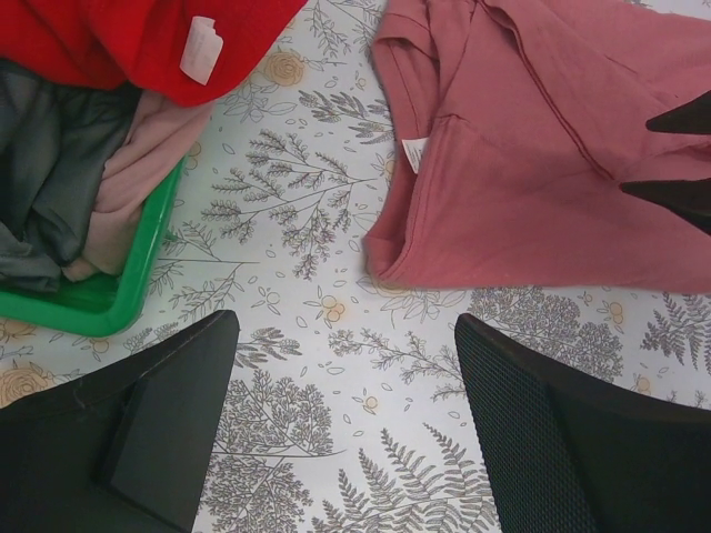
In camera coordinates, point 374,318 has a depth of 30cm.
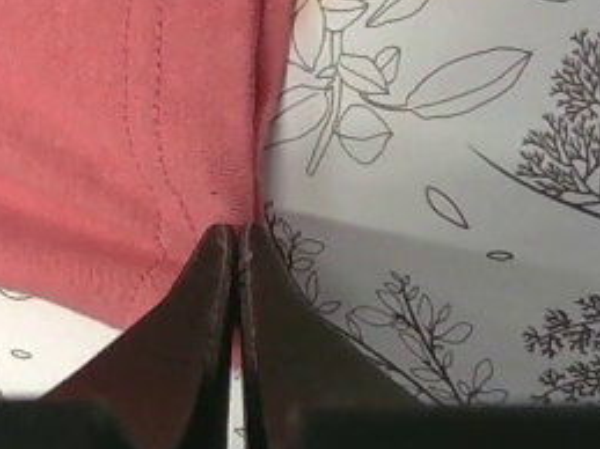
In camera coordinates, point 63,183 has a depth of 17cm.
